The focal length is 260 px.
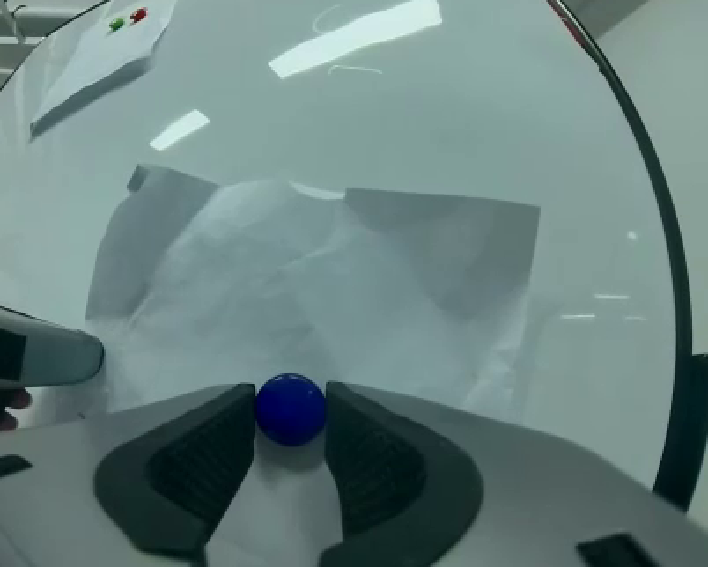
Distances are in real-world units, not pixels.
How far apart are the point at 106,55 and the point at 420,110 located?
36.9cm

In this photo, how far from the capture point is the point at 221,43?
0.158m

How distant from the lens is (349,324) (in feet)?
0.362

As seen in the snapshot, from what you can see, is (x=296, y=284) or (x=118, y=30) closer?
(x=296, y=284)

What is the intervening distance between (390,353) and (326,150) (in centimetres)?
10.5

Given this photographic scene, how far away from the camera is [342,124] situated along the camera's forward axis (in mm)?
135

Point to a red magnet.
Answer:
(136, 14)

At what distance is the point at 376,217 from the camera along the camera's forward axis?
0.392 feet

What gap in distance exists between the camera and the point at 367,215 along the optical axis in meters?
0.120

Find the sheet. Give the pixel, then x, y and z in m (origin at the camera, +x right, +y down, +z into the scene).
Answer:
[316, 273], at (-0.016, -0.004, 0.114)

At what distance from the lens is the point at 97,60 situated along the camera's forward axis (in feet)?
0.520

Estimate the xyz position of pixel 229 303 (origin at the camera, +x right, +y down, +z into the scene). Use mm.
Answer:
(-55, 10, 110)

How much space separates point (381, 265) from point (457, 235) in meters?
0.035

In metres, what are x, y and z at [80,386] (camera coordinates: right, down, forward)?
(-0.145, 0.064, 0.096)

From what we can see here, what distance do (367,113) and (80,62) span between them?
0.423 m

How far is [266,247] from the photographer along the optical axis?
11.5 centimetres

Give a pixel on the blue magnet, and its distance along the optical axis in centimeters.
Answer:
(293, 409), 10.1 centimeters

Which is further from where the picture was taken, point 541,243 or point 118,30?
point 118,30

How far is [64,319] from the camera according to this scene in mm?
104
